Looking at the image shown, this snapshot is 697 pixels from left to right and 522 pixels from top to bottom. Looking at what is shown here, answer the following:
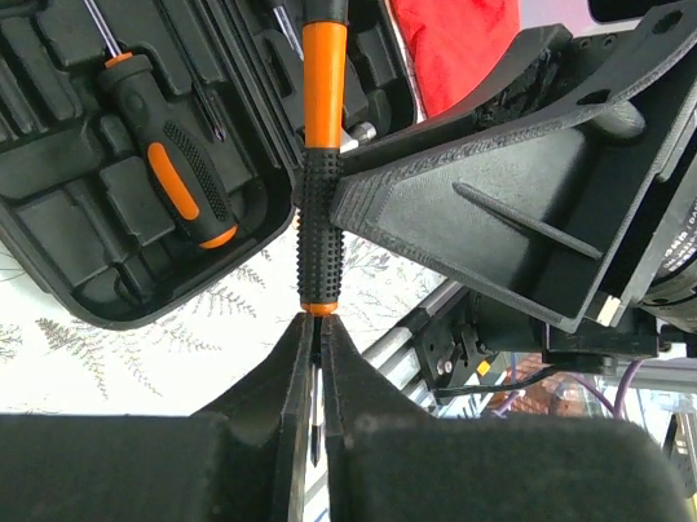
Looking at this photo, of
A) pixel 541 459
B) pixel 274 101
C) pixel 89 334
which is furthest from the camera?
pixel 274 101

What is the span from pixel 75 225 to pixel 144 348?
0.074 m

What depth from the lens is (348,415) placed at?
77 millimetres

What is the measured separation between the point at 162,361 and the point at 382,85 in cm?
24.6

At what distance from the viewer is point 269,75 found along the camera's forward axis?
28.2 cm

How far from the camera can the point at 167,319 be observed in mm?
259

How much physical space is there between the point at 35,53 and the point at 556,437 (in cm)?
23.9

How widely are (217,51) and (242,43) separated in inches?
0.63

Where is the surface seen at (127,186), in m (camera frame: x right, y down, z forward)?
(-0.100, -0.034, 0.223)

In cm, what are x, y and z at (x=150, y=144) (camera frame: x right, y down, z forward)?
(-9.2, -5.4, 22.9)

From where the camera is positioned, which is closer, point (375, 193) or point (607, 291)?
point (375, 193)

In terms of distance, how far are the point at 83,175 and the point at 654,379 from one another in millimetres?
647

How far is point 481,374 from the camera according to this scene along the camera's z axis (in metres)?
0.472

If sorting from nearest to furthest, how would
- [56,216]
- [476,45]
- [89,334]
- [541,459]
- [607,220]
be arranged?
1. [541,459]
2. [607,220]
3. [56,216]
4. [89,334]
5. [476,45]

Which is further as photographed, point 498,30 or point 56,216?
point 498,30

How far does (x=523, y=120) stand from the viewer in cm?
14.2

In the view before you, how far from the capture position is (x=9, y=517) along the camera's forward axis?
29 mm

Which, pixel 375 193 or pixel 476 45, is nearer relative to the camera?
pixel 375 193

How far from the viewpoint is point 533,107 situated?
17.6 cm

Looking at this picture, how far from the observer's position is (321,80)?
12.8 centimetres

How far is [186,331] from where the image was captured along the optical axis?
0.266 m

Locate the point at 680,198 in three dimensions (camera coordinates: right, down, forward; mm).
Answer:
(100, -19, 154)
